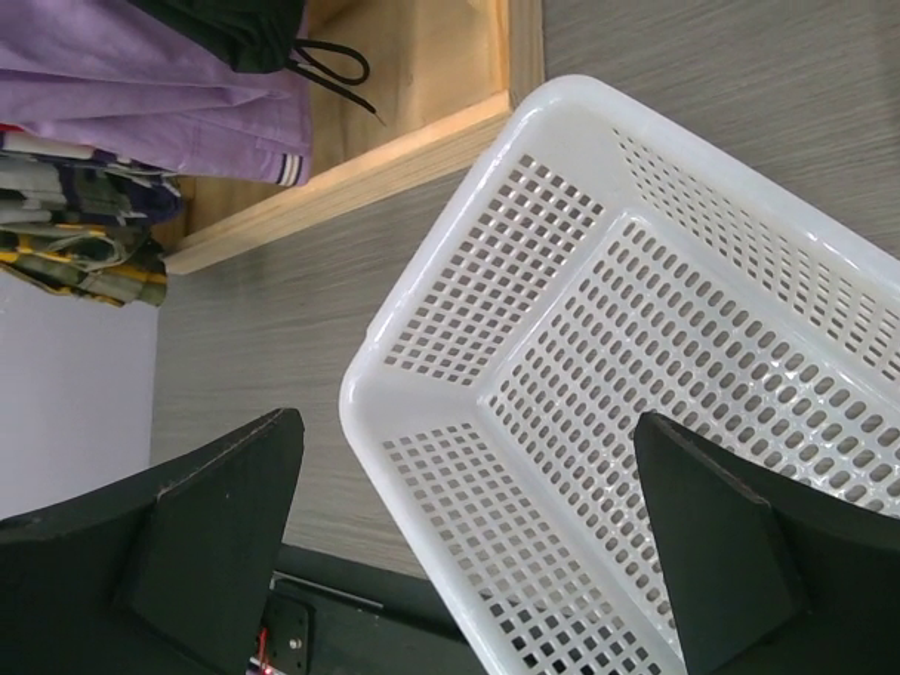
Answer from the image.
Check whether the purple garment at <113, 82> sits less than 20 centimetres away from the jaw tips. no
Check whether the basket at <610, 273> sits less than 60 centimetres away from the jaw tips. yes
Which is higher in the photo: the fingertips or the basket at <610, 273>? the basket at <610, 273>
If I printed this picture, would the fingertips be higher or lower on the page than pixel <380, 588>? higher
